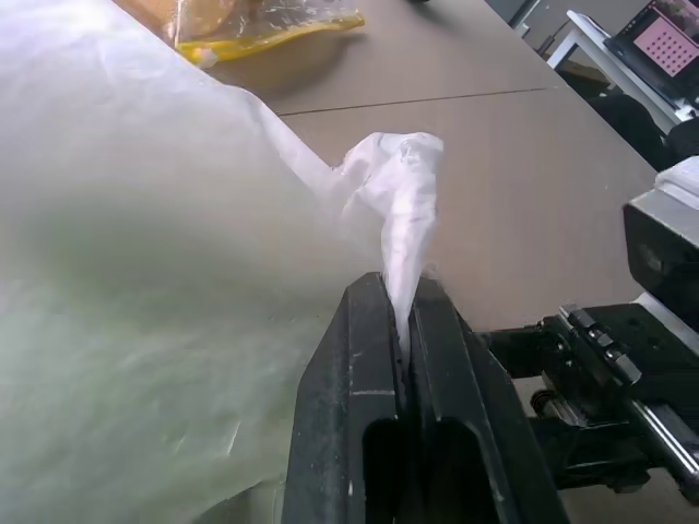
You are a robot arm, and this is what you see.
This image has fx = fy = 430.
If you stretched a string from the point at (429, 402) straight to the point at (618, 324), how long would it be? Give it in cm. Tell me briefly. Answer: About 11.3 cm apart.
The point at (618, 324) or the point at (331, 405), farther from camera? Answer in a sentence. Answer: The point at (618, 324), it's more distant.
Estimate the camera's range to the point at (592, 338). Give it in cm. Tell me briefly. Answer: Somewhere near 13.9 cm.
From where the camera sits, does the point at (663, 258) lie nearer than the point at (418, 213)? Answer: no
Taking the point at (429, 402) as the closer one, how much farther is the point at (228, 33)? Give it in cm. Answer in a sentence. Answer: The point at (228, 33) is farther by 17.8 cm.
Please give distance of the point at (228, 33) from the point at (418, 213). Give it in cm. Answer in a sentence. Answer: I'd say 21.1 cm.
